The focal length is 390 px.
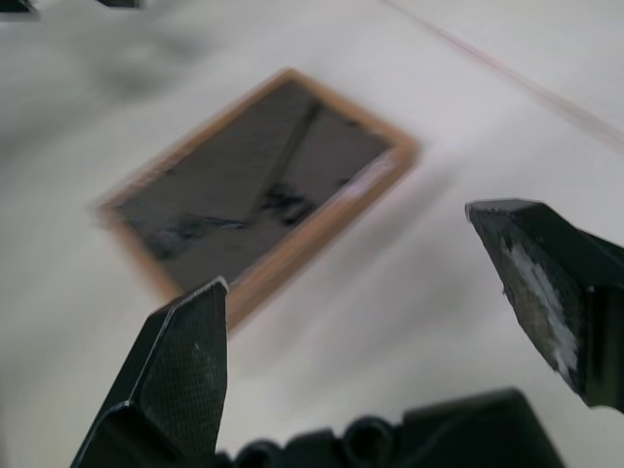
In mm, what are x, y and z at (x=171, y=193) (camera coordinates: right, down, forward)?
(-78, -23, 220)

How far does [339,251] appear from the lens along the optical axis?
221 mm

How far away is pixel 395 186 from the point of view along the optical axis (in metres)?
0.23

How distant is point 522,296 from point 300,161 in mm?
161

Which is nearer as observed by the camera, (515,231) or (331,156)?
(515,231)

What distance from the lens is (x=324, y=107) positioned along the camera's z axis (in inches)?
9.69

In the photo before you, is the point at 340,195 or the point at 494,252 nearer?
the point at 494,252

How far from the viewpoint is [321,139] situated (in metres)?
0.23

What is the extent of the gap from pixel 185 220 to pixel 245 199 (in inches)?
1.34

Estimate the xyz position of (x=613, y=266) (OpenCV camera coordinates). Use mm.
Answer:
(49, 5, 60)

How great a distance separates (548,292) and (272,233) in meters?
0.14

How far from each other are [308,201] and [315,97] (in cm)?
8.3

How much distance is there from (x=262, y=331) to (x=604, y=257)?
0.520ft

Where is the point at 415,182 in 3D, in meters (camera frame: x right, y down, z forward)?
(0.069, -0.032, 0.242)

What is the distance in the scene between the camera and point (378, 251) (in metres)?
0.22

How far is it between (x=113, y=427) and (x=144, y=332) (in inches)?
0.72

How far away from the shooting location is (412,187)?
0.24m

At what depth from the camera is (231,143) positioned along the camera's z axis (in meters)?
0.23

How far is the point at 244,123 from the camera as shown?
242mm

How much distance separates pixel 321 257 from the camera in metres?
0.22

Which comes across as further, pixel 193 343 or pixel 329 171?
pixel 329 171
